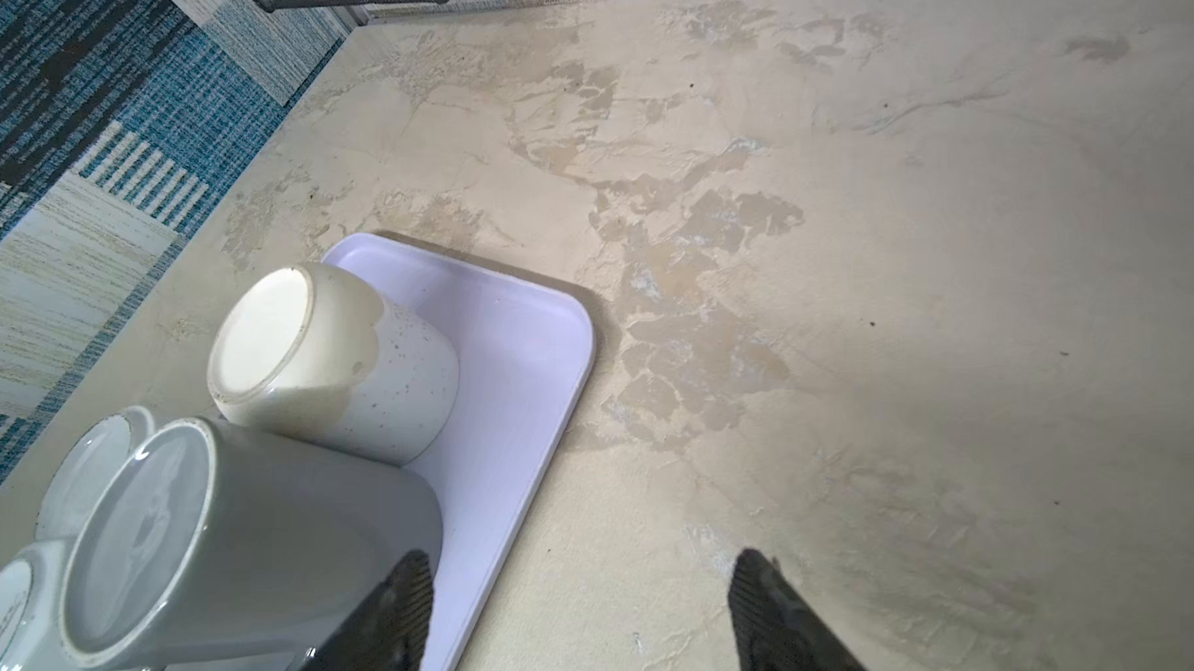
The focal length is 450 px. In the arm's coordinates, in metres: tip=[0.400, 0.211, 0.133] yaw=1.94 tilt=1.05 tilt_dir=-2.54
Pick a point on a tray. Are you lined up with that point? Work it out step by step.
Tray: pixel (504, 361)
Spot straight below the gripper: (679, 596)
Gap right in the picture ≈ -0.090 m
Gap up in the picture ≈ 0.116 m
Picture right, in the arm's axes = (cos(yaw), sin(yaw)) = (cos(1.94), sin(1.94)) = (-0.361, 0.933)
Picture up, in the arm's axes = (-sin(yaw), cos(yaw)) = (-0.933, -0.361)
Move = gap right · picture right + gap up · picture up = -0.090 · (-0.361, 0.933) + 0.116 · (-0.933, -0.361) = (-0.076, -0.126) m
Goal = tip + move = (0.400, 0.211) + (-0.076, -0.126) = (0.324, 0.085) m
Length of the move = √((-0.076)² + (-0.126)²) = 0.147 m
Lined up (within 0.02 m)? 0.147 ≥ 0.02, so no
